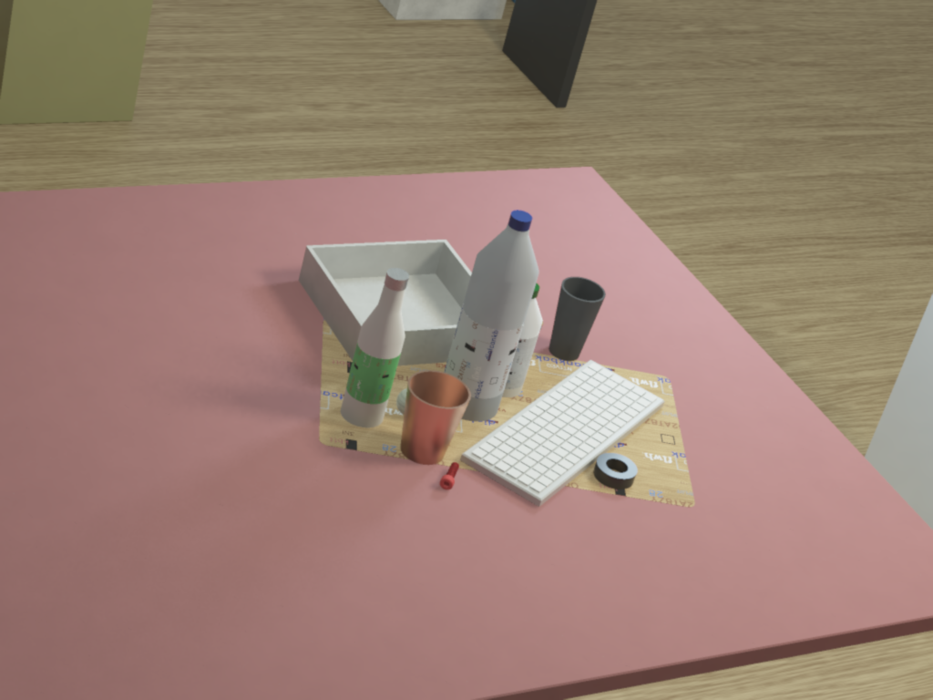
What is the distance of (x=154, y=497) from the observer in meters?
2.729

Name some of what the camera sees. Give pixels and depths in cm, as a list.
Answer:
- bottle (494, 316): 293.9 cm
- cup (575, 316): 317.1 cm

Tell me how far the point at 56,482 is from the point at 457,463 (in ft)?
1.777

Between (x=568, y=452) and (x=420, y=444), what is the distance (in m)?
0.223

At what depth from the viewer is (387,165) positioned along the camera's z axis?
5.272m

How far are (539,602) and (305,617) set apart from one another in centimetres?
31.2

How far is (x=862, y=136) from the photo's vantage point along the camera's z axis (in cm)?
606.4

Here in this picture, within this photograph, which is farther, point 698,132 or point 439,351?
point 698,132

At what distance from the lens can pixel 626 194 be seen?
5.440 m

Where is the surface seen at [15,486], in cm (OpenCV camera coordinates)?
(-55.6, 16.8, 268.3)

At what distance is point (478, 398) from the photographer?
3.012 metres

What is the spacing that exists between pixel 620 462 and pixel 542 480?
13.9cm

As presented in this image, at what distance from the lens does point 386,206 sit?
347.9 cm

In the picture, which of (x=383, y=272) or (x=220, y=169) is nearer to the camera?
(x=383, y=272)

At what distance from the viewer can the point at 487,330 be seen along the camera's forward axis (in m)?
2.951

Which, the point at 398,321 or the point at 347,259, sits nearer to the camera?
the point at 398,321

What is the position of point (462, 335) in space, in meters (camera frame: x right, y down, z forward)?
(-0.006, -0.019, 2.978)

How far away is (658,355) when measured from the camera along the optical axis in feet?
10.820
